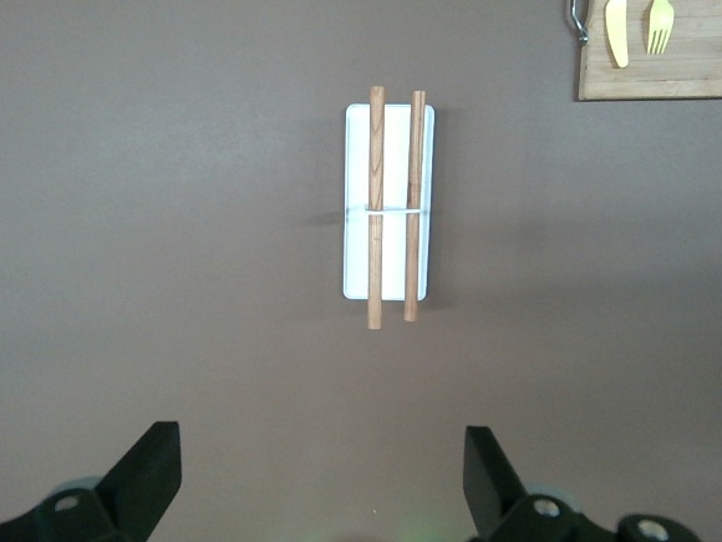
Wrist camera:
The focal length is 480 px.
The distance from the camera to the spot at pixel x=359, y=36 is 57.3 cm.
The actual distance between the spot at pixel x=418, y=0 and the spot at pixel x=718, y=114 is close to 38.6 cm.
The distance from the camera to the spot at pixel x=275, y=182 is 60.5 cm.
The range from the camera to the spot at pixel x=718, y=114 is 58.3 cm.
